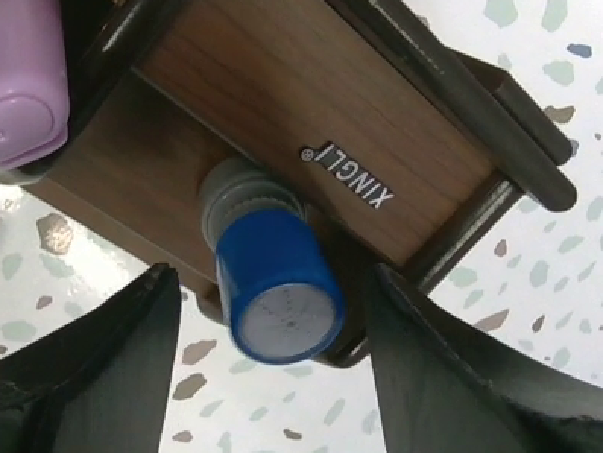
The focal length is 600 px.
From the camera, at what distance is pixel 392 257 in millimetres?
169

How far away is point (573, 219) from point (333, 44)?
27.0cm

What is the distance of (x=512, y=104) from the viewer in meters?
0.149

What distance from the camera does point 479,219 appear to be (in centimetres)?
16.6

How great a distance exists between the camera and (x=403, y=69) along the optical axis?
0.138 m

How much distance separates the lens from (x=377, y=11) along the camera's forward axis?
4.87 inches

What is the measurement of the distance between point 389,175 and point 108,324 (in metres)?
0.085

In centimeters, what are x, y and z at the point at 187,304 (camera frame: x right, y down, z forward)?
(-5.8, 4.0, 30.4)

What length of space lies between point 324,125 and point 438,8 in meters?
0.165

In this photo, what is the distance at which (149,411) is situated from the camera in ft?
0.383

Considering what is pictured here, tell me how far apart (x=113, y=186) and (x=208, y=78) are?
2.45 inches

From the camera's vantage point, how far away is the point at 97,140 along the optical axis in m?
0.172

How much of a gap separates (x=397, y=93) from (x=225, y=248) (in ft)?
0.186

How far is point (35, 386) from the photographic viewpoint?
0.237 ft

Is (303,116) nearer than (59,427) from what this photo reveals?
No

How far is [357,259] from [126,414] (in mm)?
99

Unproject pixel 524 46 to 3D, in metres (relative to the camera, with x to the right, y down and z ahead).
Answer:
(0.112, -0.091, 0.301)

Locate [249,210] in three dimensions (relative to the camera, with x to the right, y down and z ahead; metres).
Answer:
(-0.013, -0.004, 0.149)

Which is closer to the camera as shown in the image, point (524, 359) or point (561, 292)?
point (524, 359)

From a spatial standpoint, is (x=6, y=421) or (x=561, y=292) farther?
(x=561, y=292)

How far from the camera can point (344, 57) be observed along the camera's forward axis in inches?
5.51

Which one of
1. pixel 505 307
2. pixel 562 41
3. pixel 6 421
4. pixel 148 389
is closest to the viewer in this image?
pixel 6 421

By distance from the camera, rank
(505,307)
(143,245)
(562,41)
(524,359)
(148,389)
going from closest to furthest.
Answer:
(524,359) → (148,389) → (143,245) → (562,41) → (505,307)
